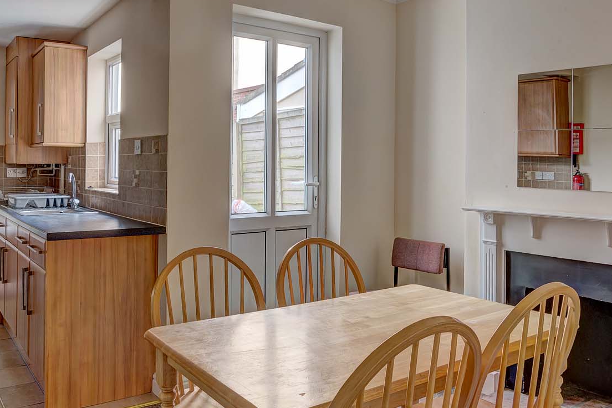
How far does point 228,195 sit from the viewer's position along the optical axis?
3207 millimetres

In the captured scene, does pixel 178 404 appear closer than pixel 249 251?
Yes

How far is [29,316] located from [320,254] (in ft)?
5.97

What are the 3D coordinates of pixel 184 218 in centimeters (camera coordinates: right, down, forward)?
(-67, 8, 304)

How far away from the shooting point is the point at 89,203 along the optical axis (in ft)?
14.4

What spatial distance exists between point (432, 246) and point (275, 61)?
1.57 m

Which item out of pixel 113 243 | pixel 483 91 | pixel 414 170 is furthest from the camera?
pixel 414 170

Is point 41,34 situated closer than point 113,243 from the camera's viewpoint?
No

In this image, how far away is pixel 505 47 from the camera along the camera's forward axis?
3.29 meters

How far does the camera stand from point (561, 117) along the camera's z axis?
305 cm

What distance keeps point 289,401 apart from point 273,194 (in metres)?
2.54

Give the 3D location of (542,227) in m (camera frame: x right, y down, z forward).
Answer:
(1.23, 0.13, 3.13)

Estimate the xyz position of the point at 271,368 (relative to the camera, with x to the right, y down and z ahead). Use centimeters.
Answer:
(-9, 43, 145)

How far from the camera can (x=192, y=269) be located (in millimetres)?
2952

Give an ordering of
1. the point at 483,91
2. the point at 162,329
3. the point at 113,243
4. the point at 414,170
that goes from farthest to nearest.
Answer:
the point at 414,170
the point at 483,91
the point at 113,243
the point at 162,329

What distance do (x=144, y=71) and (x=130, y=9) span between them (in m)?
0.52

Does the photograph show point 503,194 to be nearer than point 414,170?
Yes

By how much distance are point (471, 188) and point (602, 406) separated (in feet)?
4.33

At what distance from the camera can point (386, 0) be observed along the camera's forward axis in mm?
4100

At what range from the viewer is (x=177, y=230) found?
118 inches

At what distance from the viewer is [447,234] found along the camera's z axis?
12.6ft

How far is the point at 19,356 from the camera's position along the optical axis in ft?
11.5

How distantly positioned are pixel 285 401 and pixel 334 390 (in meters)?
0.14
